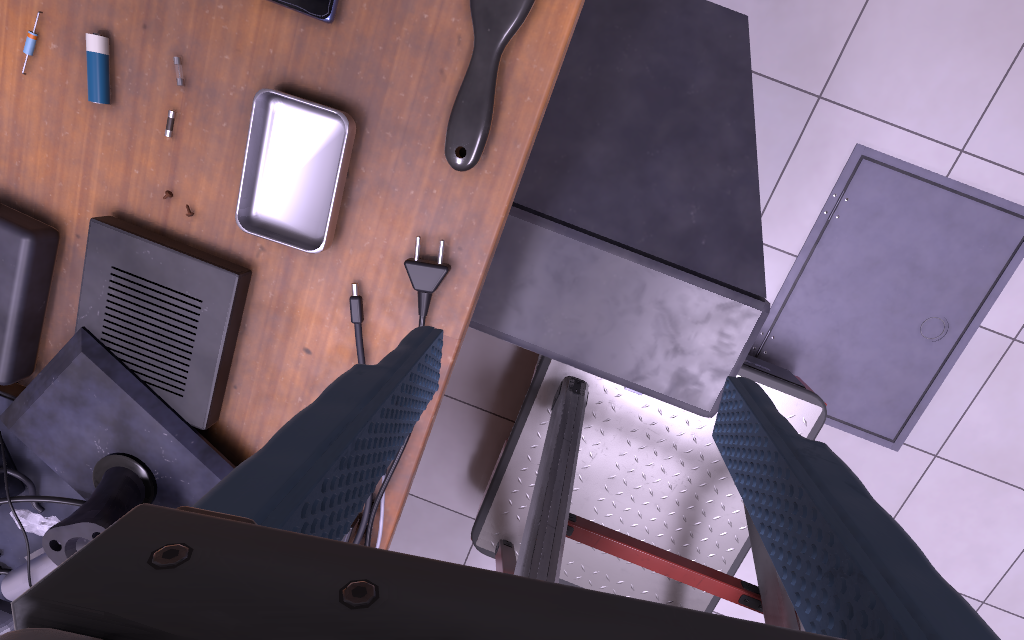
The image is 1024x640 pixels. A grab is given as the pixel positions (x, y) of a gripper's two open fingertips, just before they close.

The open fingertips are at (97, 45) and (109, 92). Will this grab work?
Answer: No

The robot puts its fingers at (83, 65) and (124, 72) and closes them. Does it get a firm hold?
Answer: Yes

